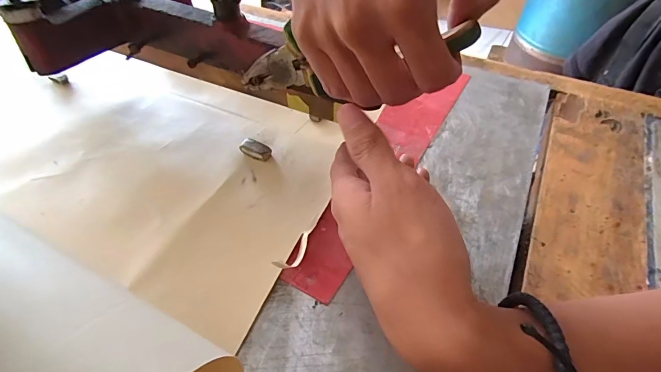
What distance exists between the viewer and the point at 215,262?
25.3 centimetres

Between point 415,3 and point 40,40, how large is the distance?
278mm

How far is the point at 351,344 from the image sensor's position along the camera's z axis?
0.720 ft

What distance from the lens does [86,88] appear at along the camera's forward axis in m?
0.394

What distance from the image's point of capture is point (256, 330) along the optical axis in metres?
0.224

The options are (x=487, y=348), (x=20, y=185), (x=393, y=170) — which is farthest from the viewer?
(x=20, y=185)

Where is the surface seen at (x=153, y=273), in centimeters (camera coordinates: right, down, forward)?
(-11.7, 5.8, 24.5)

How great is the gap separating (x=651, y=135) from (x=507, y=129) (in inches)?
4.97

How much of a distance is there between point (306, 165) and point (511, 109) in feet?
0.723

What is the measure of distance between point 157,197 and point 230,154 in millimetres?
68

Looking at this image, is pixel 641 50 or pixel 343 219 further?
pixel 641 50

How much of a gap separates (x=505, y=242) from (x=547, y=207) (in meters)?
0.056

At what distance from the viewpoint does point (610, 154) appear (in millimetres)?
331

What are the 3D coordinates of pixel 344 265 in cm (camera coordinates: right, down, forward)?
(0.9, 5.4, 25.2)

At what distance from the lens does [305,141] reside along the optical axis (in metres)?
0.334

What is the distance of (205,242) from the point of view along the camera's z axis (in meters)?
0.264

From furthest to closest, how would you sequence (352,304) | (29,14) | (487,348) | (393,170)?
(29,14), (352,304), (393,170), (487,348)

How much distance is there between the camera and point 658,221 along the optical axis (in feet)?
0.904

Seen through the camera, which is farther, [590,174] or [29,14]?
[590,174]

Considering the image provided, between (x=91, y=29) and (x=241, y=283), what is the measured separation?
23.0 cm

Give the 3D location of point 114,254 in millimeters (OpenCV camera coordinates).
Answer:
(-149, 47, 256)

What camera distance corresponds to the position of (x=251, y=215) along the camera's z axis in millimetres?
281
